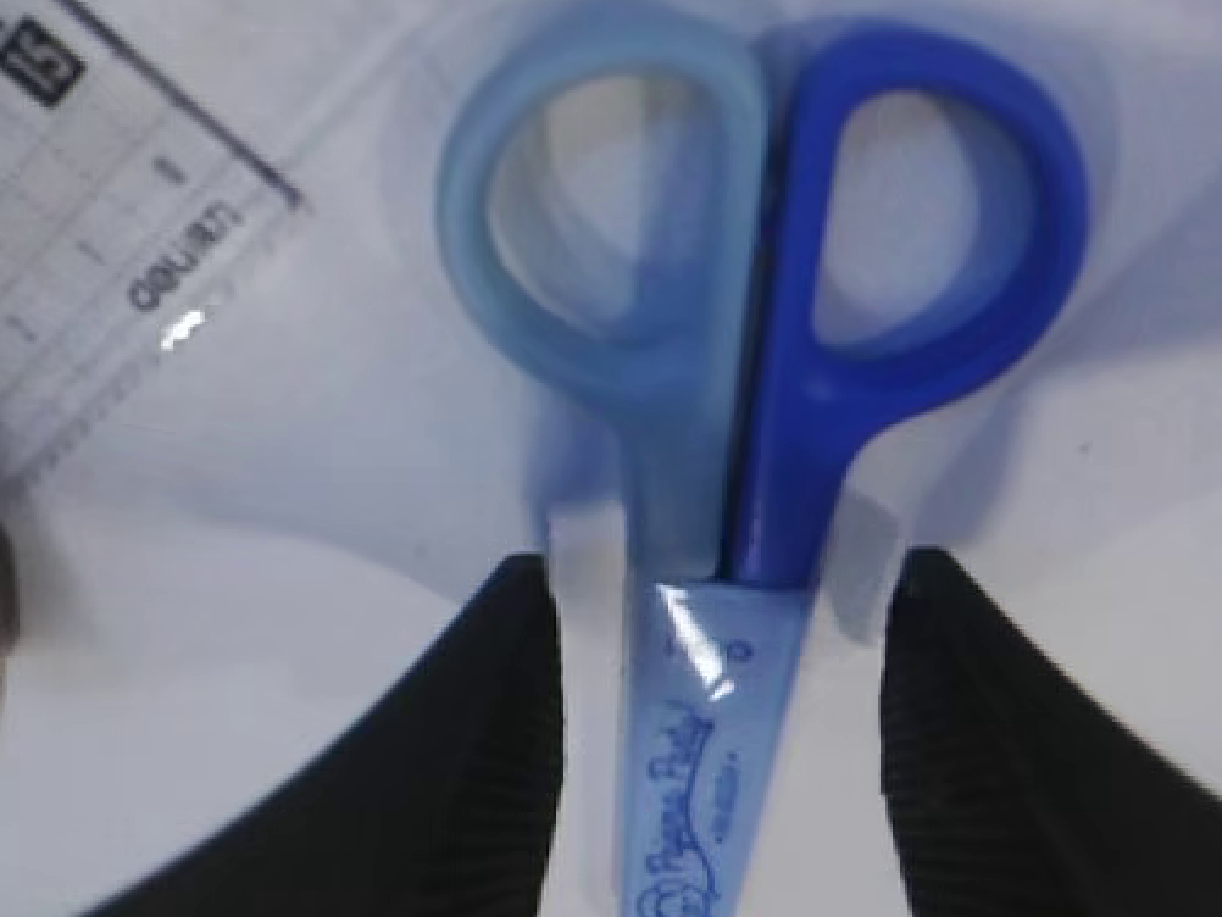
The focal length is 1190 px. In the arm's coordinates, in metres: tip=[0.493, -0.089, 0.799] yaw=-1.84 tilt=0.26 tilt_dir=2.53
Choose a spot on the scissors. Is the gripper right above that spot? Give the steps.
Scissors: pixel (737, 479)
Where the gripper would land: (714, 589)
Offset right in the image ≈ 0.003 m
Offset up in the image ≈ 0.015 m
Image right, in the arm's axes = (cos(yaw), sin(yaw)) = (cos(-1.84), sin(-1.84)) = (-0.266, -0.964)
Image up, in the arm's axes = (-sin(yaw), cos(yaw)) = (0.964, -0.266)
Move = offset right × image right + offset up × image up = 0.003 × (-0.266, -0.964) + 0.015 × (0.964, -0.266) = (0.014, -0.007) m
New position = tip + move = (0.493, -0.089) + (0.014, -0.007) = (0.507, -0.096) m
Distance to move = √(0.014² + (-0.007)²) = 0.016 m
Lined up (within 0.02 m)? 0.016 < 0.02, so yes
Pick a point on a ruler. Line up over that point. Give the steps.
Ruler: pixel (86, 189)
Where the gripper would land: (714, 589)
Offset right in the image ≈ -0.045 m
Offset up in the image ≈ 0.049 m
Image right, in the arm's axes = (cos(yaw), sin(yaw)) = (cos(-1.84), sin(-1.84)) = (-0.266, -0.964)
Image up, in the arm's axes = (-sin(yaw), cos(yaw)) = (0.964, -0.266)
Move = offset right × image right + offset up × image up = -0.045 × (-0.266, -0.964) + 0.049 × (0.964, -0.266) = (0.059, 0.030) m
New position = tip + move = (0.493, -0.089) + (0.059, 0.030) = (0.552, -0.059) m
Distance to move = √(0.059² + 0.030²) = 0.066 m
Lined up already (within 0.02 m)? 0.066 ≥ 0.02, so no
